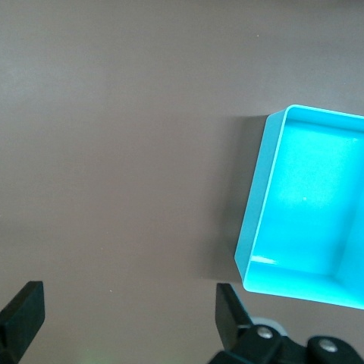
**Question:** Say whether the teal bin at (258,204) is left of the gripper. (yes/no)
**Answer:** No

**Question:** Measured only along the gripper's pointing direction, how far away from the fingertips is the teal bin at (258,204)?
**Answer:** 0.332 metres

